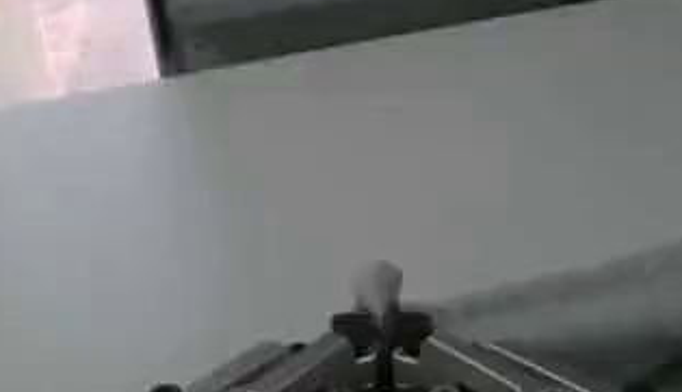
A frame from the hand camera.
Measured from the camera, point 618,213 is 33 centimetres away.
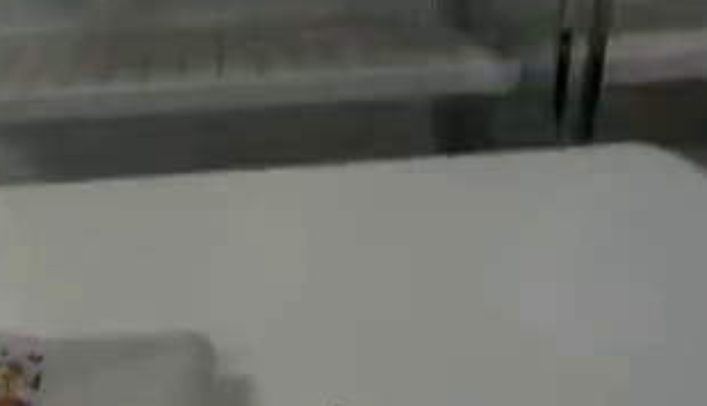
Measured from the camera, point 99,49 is 127 centimetres away.
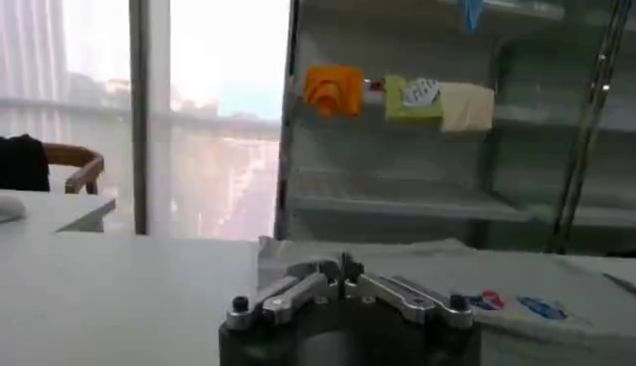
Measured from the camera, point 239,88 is 158 centimetres away.
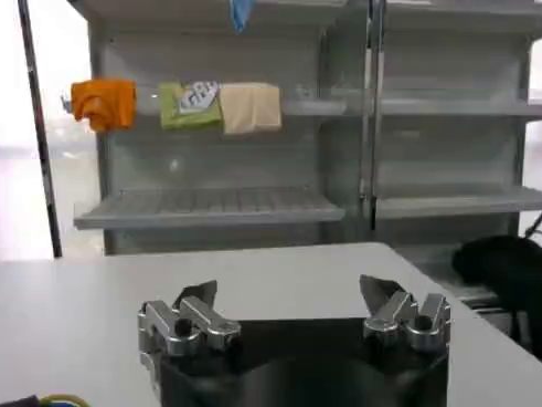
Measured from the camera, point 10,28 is 163 centimetres away.
